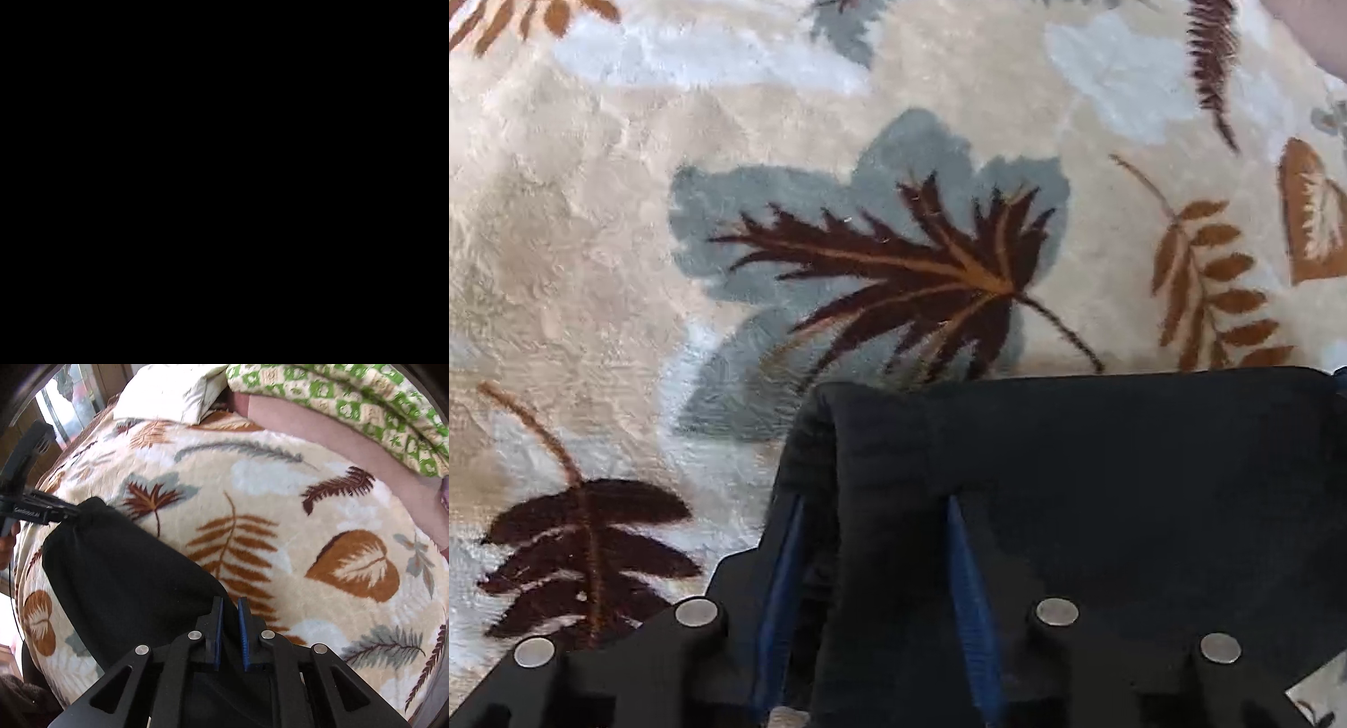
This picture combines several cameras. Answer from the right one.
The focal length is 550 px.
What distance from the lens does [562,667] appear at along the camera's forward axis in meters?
0.059

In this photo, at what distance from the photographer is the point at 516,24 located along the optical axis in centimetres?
14.9

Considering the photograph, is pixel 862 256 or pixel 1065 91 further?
pixel 1065 91

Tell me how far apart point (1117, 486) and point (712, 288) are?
5.36 inches

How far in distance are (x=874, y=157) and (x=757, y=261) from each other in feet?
0.193

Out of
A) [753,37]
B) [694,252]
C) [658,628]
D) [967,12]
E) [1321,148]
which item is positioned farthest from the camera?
[1321,148]

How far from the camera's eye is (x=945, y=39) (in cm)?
21.2

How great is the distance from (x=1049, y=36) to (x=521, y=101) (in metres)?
0.240

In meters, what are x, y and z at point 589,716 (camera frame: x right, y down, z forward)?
(-0.044, 0.051, 0.058)

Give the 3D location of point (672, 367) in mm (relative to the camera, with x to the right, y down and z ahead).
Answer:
(-64, 1, 148)

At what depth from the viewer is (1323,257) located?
0.282m

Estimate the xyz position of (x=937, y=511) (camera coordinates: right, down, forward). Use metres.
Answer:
(0.010, 0.035, 0.129)

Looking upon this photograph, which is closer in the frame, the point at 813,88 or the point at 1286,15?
the point at 813,88

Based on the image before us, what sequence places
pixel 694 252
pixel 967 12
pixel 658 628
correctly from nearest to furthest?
pixel 658 628, pixel 694 252, pixel 967 12

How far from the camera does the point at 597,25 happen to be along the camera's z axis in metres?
0.161

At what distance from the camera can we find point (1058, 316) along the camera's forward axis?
19.7cm

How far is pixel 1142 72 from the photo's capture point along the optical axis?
0.255 meters

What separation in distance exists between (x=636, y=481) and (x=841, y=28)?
18.7cm

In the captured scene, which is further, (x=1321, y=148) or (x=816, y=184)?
(x=1321, y=148)

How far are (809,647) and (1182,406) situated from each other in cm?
13.7

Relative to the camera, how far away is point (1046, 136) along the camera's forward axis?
21.6 centimetres

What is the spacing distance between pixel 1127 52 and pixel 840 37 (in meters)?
0.171

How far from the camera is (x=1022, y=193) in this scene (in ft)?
0.671
